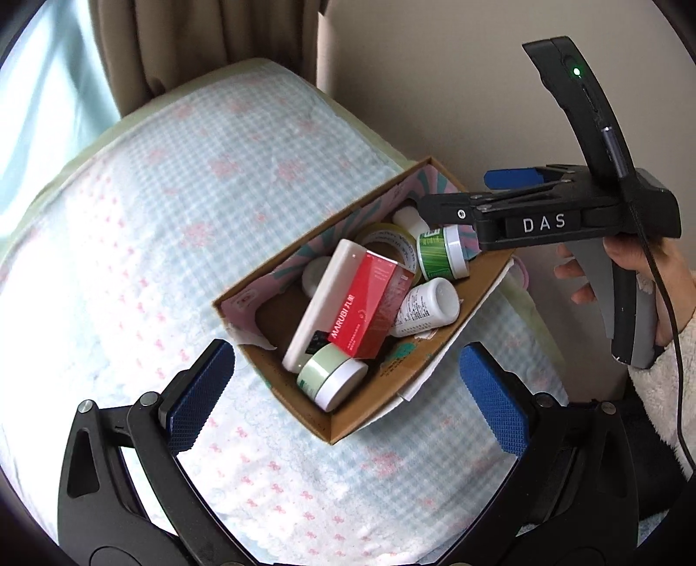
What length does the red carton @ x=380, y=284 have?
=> 104 millimetres end to end.
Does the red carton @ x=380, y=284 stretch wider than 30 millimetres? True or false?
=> true
